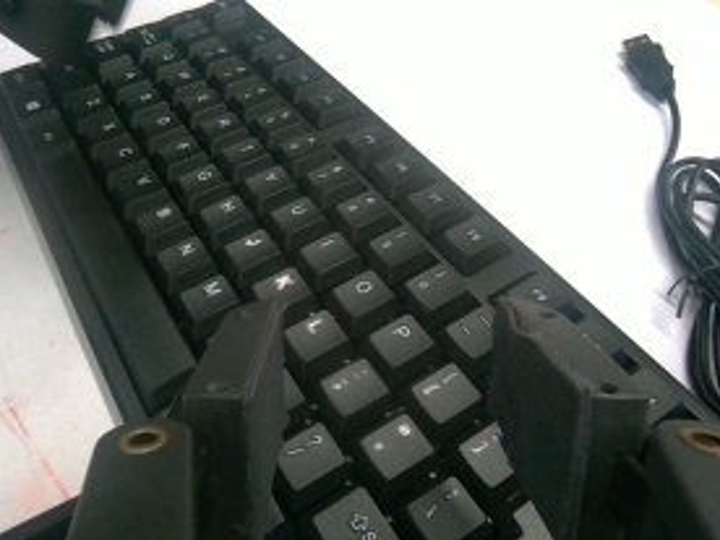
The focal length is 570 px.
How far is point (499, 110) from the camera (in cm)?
25.2
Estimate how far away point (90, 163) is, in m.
0.210
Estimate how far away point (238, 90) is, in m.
0.228
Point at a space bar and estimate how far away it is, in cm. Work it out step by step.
Location: (157, 356)
Edge pixels: (88, 288), (140, 264)
Size in pixels = √((140 − 88)² + (288 − 264)²) = 57 px
True size ≈ 1.7 cm
Depth = focal length × true size ÷ size in pixels = 570 × 1.7 ÷ 57 = 17.0 cm
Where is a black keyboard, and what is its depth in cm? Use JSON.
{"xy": [230, 189], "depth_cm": 19.4}
